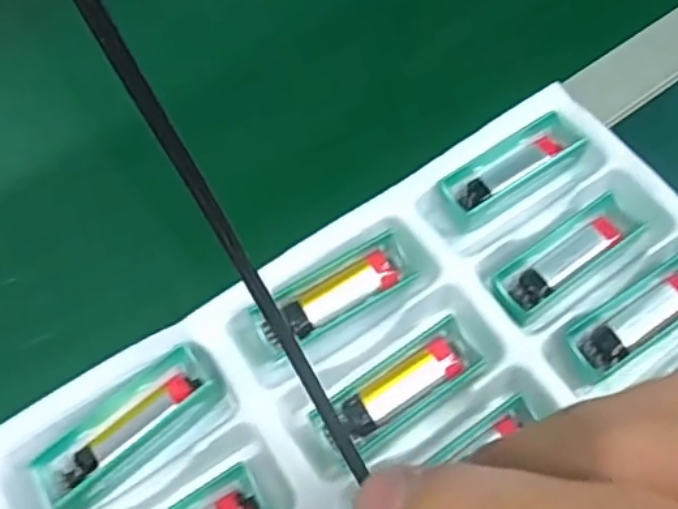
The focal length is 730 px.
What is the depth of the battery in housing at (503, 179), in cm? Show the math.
Opposite edges: (445, 214), (577, 129)
Actual span ≈ 8.3 cm
Span in the image = √((577 − 445)² + (214 − 129)²) = 157 px
Depth = focal length × actual span ÷ span in the image = 730 × 8.3 ÷ 157 = 38.6 cm
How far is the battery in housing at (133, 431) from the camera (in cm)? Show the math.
Opposite edges: (57, 479), (191, 377)
Actual span ≈ 7.5 cm
Span in the image = √((191 − 57)² + (479 − 377)²) = 168 px
Depth = focal length × actual span ÷ span in the image = 730 × 7.5 ÷ 168 = 32.6 cm
